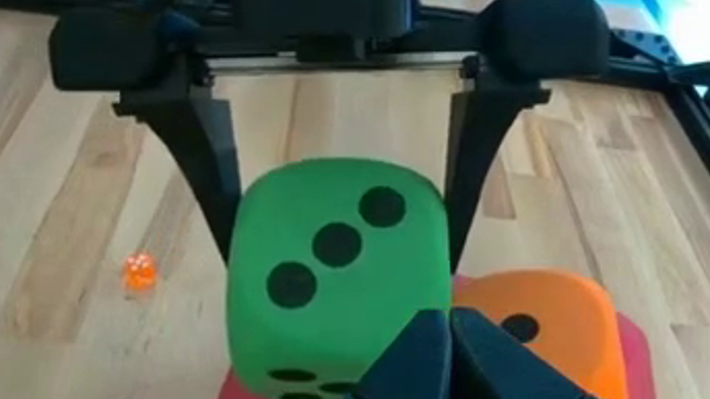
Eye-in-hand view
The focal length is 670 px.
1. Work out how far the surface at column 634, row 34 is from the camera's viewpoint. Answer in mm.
673 millimetres.
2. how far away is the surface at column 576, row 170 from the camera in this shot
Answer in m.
About 0.528 metres from the camera.
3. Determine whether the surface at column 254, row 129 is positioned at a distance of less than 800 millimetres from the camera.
Yep.
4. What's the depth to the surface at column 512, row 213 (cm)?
Close to 47.8 centimetres.
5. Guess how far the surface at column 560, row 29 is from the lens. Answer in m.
0.222 metres, roughly.
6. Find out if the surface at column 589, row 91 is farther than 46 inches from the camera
Nope.
